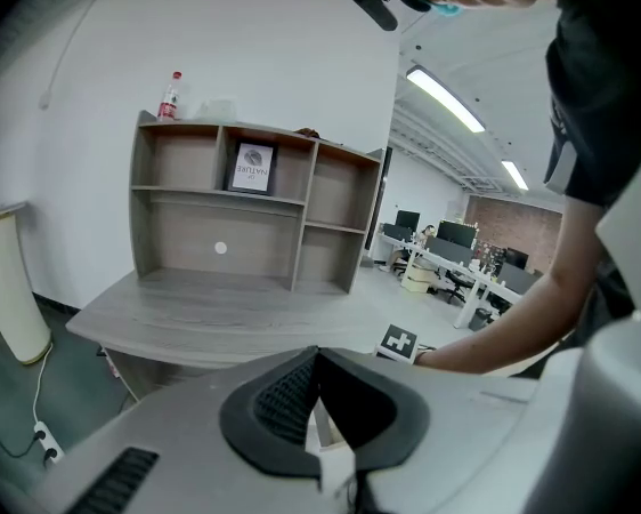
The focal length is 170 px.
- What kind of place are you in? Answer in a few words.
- An open-plan office or workspace
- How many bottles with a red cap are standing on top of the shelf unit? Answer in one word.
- One
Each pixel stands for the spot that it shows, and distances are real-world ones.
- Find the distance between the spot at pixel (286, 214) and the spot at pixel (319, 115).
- 43.9 cm
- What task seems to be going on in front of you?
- A person is holding a black-and-white patterned marker near your gripper, perhaps to set up or calibrate you.
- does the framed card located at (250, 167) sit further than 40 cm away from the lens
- yep
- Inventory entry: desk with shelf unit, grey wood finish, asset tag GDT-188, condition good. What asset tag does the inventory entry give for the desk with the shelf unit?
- The asset tag given is GDT-188.
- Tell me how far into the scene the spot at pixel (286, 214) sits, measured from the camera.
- 70.0 cm
